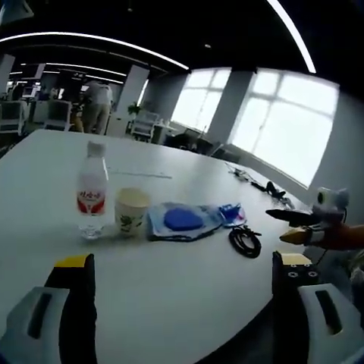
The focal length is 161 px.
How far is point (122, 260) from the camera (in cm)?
24.2
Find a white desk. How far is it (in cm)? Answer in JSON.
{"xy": [148, 303], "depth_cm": 18.7}
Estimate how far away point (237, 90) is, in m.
2.605
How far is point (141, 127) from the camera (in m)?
3.117
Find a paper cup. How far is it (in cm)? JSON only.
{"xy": [131, 210], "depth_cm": 27.0}
